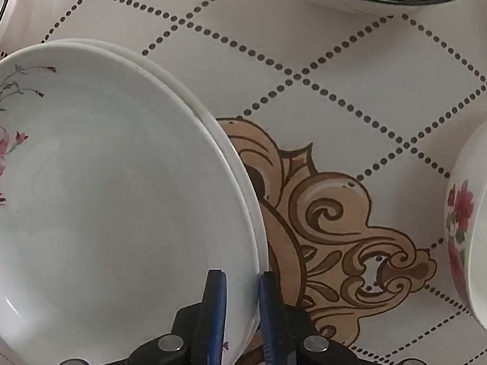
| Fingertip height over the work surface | 3.9 centimetres |
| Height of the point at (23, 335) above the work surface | 3.5 centimetres |
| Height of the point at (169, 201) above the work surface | 1.6 centimetres |
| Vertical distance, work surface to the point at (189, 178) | 2.3 centimetres |
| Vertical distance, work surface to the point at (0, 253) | 2.2 centimetres |
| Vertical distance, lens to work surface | 15.4 centimetres |
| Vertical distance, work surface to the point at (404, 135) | 0.0 centimetres |
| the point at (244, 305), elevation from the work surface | 3.8 centimetres |
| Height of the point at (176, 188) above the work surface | 1.8 centimetres |
